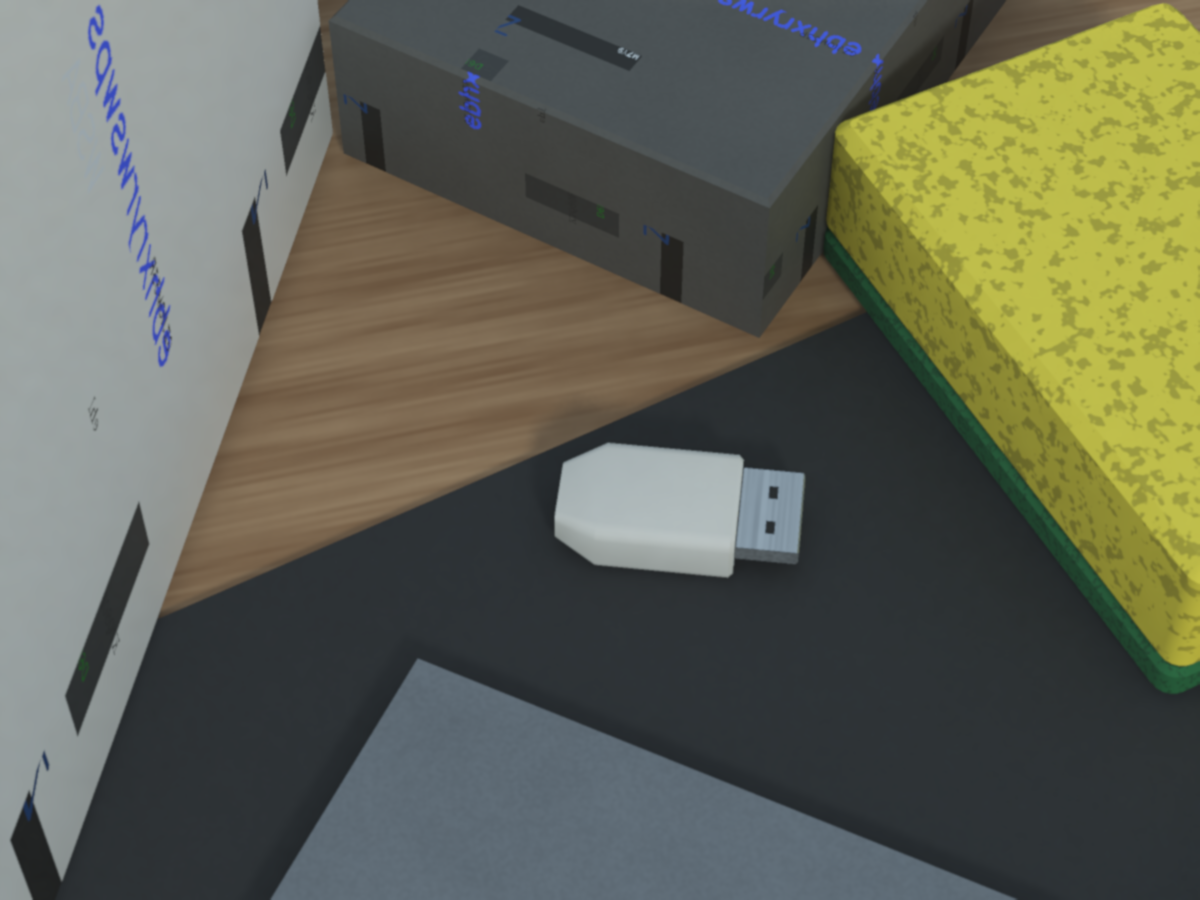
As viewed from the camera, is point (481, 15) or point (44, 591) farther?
point (481, 15)

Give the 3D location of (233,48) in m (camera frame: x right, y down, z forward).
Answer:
(-0.050, -0.055, 0.345)

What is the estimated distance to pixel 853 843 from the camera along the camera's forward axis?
32.4 centimetres

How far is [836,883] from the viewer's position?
0.32m

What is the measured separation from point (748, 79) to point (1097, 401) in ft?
0.25

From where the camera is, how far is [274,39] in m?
0.36

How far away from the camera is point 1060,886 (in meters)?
0.33

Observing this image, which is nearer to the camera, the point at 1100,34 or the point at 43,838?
the point at 43,838

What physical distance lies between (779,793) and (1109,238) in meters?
0.09

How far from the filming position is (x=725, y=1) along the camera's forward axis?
1.264 ft

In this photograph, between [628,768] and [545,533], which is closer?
[628,768]

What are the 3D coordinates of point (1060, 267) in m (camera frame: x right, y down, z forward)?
(0.065, -0.026, 0.352)

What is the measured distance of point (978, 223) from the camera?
0.36m

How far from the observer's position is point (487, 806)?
32.7 centimetres

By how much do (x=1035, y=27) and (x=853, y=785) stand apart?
154 mm

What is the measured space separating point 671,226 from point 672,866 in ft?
0.33

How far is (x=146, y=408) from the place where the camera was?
0.33 m

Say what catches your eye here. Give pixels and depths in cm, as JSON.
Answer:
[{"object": "plug", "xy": [677, 510], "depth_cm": 35.1}]
